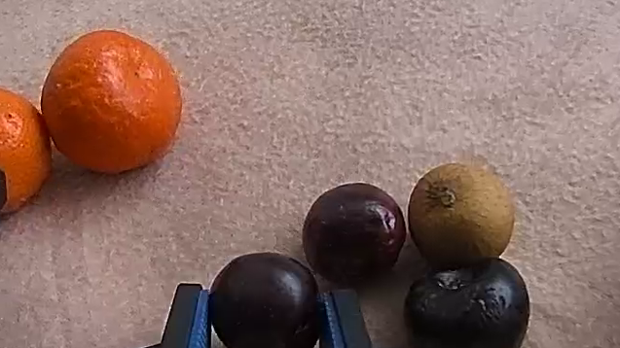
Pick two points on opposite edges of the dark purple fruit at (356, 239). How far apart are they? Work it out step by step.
True span ≈ 2.3 cm
Endpoints: (334, 189), (373, 277)
Span in the image = √((373 - 334)² + (277 - 189)²) = 96 px
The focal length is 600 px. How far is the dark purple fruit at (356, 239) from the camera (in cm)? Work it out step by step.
Distance from the camera = focal length · true span / span in the image = 600 · 2.3 / 96 = 14.4 cm
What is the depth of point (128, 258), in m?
0.155
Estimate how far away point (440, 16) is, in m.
0.192
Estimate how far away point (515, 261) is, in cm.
13.9
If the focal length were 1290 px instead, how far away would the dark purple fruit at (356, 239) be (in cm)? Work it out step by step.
Distance from the camera = focal length · true span / span in the image = 1290 · 2.3 / 96 = 30.9 cm
